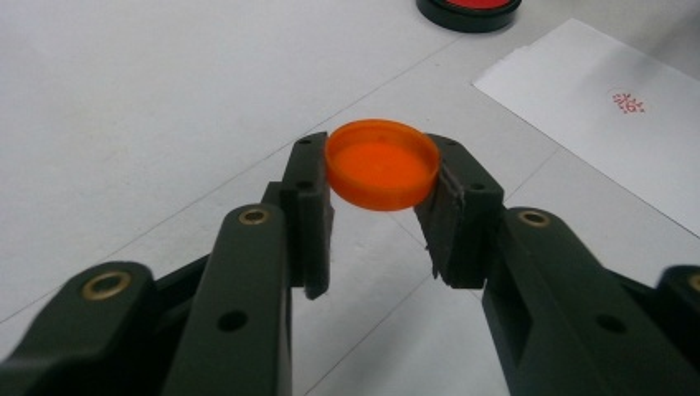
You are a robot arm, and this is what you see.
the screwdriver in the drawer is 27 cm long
- Report the point-to-point distance between the orange cap at (380,165) and the spot at (27,81). Roughly is fine. Spell it out.
- nine inches
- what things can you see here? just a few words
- gripper, orange cap, white paper, red and black round object
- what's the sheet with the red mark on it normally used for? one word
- writing
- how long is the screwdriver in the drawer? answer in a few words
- 27 cm
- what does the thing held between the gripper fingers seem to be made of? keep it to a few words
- orange plastic
